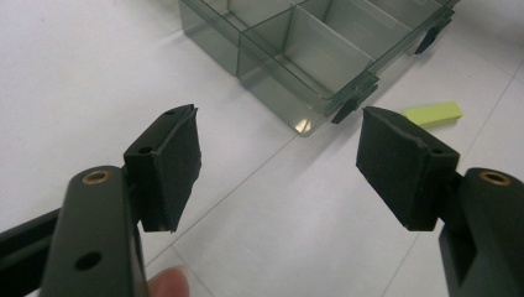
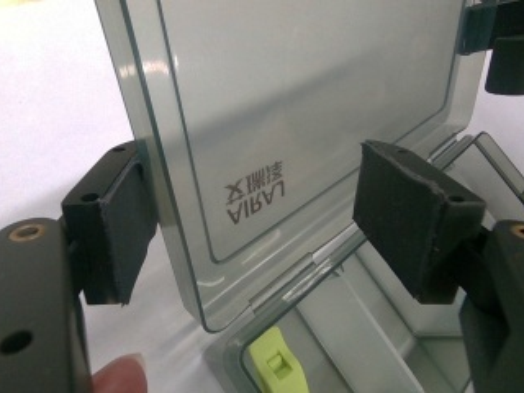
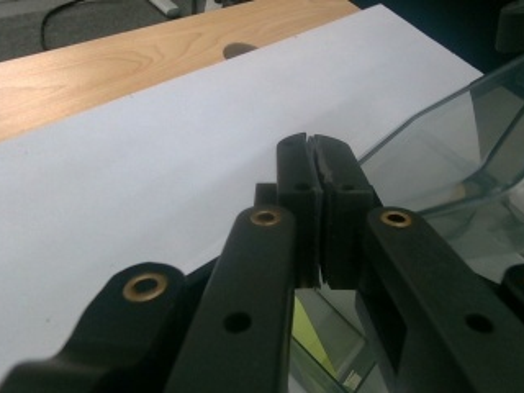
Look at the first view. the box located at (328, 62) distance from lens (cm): 17.9
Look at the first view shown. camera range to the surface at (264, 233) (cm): 14.2
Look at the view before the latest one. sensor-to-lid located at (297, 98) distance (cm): 11.9
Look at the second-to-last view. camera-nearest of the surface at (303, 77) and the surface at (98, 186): surface at (98, 186)
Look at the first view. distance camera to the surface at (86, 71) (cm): 17.3
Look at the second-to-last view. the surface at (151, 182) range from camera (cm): 9.5
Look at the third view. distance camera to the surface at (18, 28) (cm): 127.2
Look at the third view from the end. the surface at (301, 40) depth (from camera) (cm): 18.4
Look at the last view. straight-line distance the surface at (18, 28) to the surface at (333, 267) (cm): 157.1
